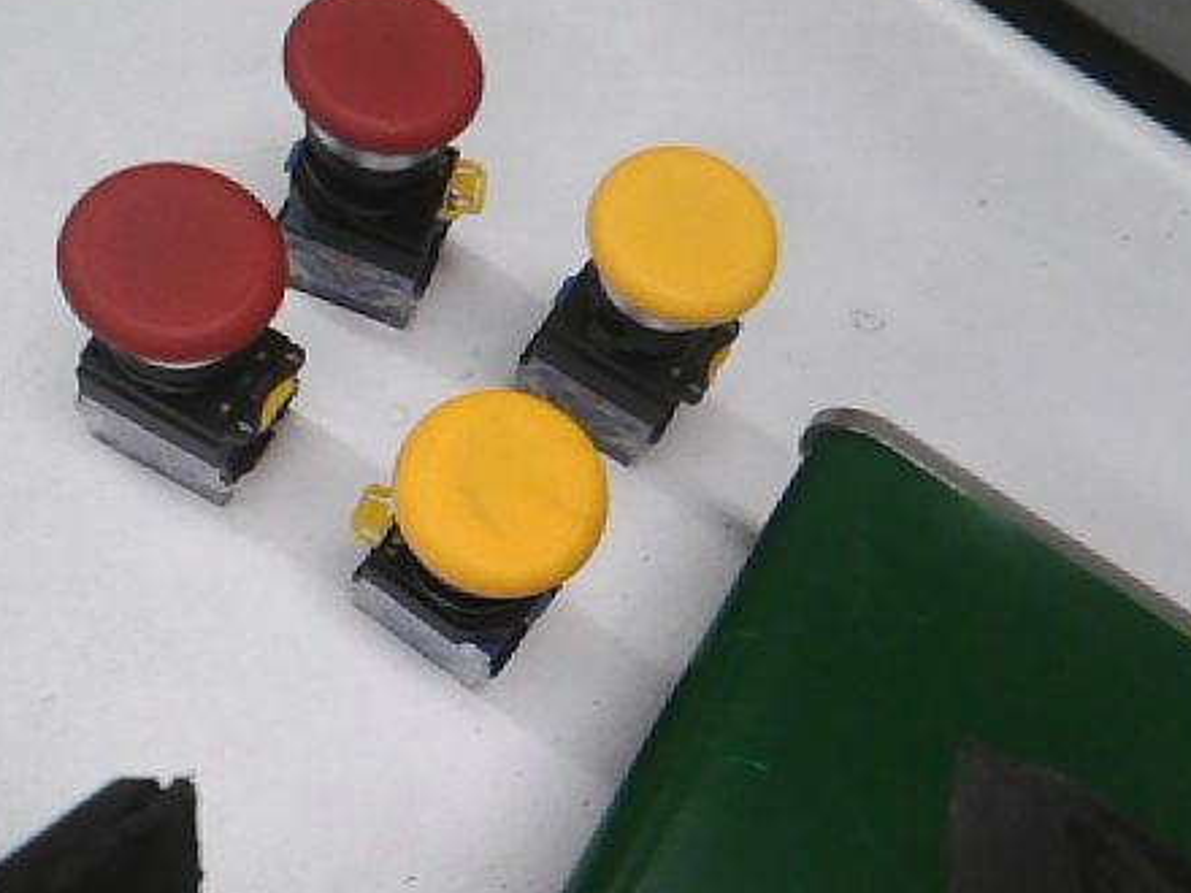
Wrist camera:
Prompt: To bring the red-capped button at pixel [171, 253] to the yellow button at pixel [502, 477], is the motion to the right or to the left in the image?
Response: right

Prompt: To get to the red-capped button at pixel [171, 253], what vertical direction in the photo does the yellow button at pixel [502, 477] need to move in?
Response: up

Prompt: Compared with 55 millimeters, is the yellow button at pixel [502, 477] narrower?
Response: yep

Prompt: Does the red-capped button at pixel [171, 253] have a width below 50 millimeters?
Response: yep

